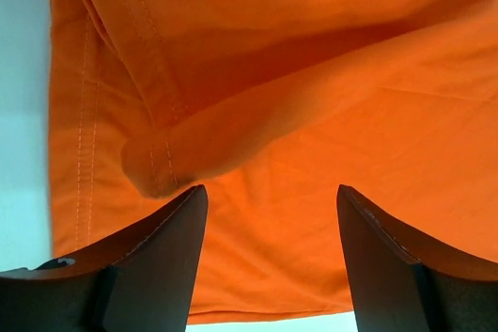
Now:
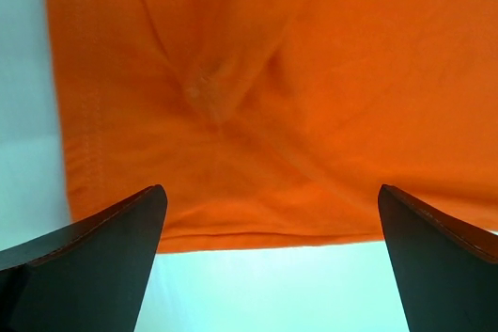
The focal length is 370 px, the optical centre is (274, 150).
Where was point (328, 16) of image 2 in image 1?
[303, 155]
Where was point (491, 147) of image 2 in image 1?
hidden
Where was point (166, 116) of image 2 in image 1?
hidden
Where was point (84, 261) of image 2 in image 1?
on the gripper
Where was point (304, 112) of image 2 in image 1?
[273, 225]
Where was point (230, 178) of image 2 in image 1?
[201, 274]
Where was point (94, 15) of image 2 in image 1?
[90, 159]
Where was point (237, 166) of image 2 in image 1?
[208, 266]
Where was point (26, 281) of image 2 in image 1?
on the gripper
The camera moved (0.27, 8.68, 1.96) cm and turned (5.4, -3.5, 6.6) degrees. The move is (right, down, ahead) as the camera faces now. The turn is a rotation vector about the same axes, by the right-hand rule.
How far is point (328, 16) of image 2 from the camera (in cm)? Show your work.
Same point in image 1: (303, 155)
Lens distortion: small
Corrected for the turn = (303, 155) rotated by (-5.4, 3.5, -6.6) degrees = (328, 185)
Parallax in y = 185 - 16 = 169 px
Pixels from centre = 185 - 150 = 35 px
Depth = (focal length × move down - pixels from centre × move ahead) / parallax = (370 × 8.68 - 35 × 1.96) / 169 = (3211.6 - 68.6) / 169 = 3143 / 169 = 18.6 cm
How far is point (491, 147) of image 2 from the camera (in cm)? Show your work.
Same point in image 1: hidden, so can't triangulate
Depth by eye ≈ 25.2 cm
